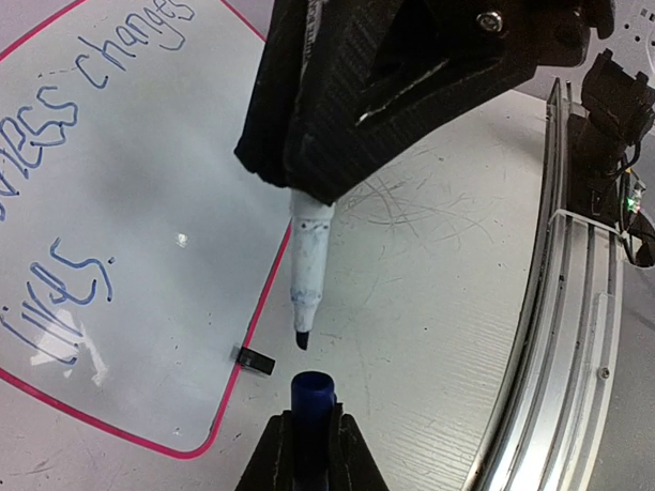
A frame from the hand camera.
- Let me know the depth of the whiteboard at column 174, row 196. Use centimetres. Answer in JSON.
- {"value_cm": 26.8}
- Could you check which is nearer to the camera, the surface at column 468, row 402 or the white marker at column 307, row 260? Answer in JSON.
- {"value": "white marker at column 307, row 260"}
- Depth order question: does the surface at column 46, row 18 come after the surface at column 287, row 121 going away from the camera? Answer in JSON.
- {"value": true}
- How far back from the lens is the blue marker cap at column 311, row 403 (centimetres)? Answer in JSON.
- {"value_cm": 8.4}
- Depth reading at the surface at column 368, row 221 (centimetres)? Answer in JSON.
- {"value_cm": 38.1}
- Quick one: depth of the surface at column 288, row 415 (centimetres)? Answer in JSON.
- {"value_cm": 8.8}
